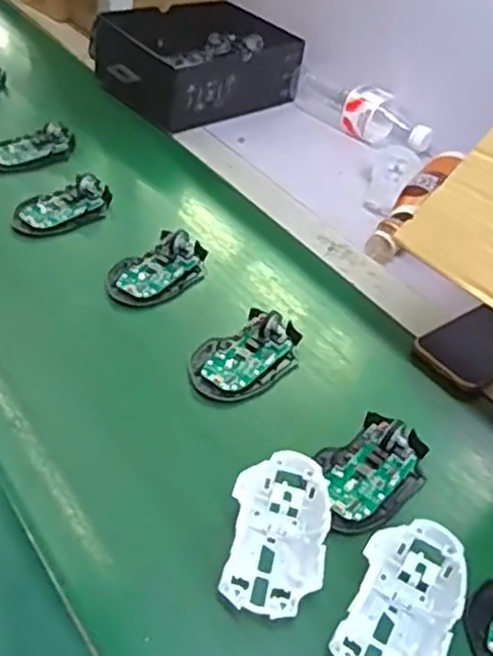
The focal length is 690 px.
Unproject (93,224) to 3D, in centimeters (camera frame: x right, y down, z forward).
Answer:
(-16.8, -11.4, 76.4)

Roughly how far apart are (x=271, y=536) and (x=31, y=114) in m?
0.734

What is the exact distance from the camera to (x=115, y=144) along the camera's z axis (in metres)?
0.881

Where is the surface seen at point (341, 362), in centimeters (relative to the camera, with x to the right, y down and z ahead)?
(8.8, 3.2, 63.9)

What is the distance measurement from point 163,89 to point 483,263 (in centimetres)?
53.7

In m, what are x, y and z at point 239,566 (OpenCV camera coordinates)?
(-0.005, 0.163, 0.465)

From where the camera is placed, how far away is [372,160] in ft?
2.894

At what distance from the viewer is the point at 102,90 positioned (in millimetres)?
951

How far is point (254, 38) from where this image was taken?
1.031 metres

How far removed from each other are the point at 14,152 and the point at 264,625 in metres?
0.638

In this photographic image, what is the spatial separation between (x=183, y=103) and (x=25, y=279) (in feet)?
1.112

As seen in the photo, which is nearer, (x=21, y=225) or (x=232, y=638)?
(x=232, y=638)

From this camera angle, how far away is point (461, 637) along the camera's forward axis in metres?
0.447

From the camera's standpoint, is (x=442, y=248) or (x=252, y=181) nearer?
(x=442, y=248)

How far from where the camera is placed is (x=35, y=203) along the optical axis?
0.768 metres

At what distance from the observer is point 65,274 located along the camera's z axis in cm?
70.4

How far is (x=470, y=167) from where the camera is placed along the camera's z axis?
0.560m

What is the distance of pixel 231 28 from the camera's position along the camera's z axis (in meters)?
1.078

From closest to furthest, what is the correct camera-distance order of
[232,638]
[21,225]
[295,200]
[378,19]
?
[232,638]
[21,225]
[295,200]
[378,19]

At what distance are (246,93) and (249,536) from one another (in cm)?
66.2

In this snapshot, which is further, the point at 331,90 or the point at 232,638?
the point at 331,90

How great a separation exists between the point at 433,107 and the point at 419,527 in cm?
63.6

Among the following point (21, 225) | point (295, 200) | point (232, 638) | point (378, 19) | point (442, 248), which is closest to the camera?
point (232, 638)
